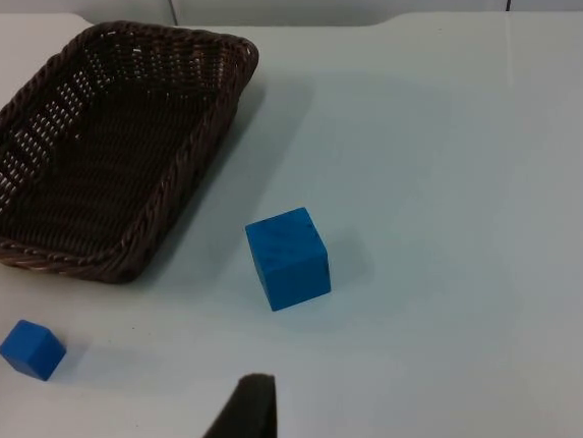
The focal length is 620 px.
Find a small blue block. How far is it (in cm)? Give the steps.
Position in the image: (33, 350)
Endpoints: (9, 334), (56, 365)
Apparent span = √((56 - 9)² + (365 - 334)²) = 56 px
Real span ≈ 4.0 cm
Depth = focal length · real span / apparent span = 620 · 4.0 / 56 = 44.3 cm
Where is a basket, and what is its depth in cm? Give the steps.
Position in the image: (96, 155)
Endpoints: (14, 97), (194, 188)
Apparent span = √((194 - 14)² + (188 - 97)²) = 202 px
Real span ≈ 18.5 cm
Depth = focal length · real span / apparent span = 620 · 18.5 / 202 = 56.8 cm
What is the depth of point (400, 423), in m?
0.41
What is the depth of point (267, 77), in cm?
67.3
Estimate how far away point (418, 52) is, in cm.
67.7
